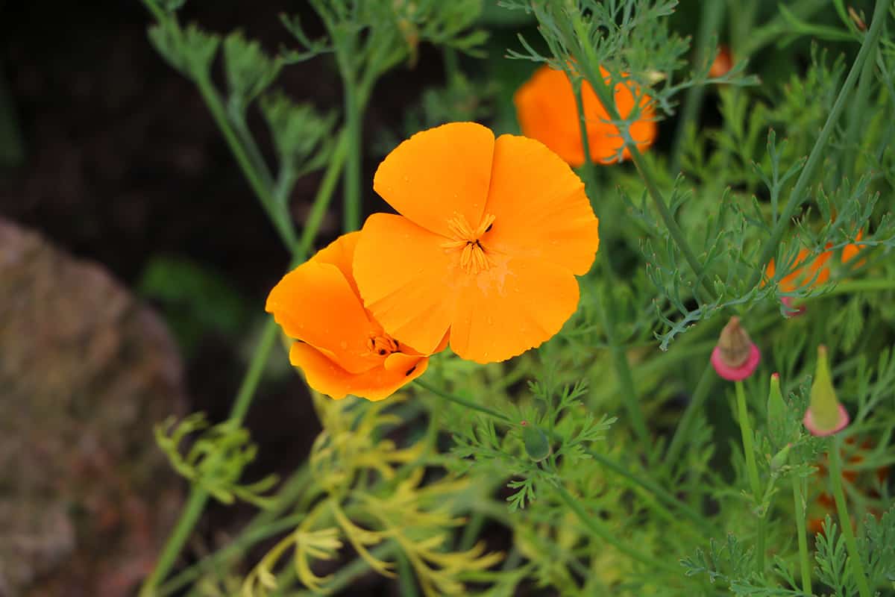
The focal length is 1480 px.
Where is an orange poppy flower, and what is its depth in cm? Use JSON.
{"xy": [475, 242], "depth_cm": 37.5}
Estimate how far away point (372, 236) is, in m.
0.36
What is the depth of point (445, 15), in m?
0.48
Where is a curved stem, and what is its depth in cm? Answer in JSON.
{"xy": [752, 471], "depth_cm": 36.5}
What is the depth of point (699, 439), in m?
0.45
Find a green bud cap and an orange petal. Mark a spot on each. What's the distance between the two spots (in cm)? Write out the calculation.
Green bud cap: at (824, 402), depth ≈ 33.6 cm
Orange petal: at (538, 207), depth ≈ 36.8 cm
Gap across the image ≈ 7.8 cm
Depth gap = 36.8 - 33.6 = 3.2 cm
Straight-line distance = sqrt(gap across the image^2 + depth gap^2) = sqrt(7.8^2 + 3.2^2) = 8.4 cm
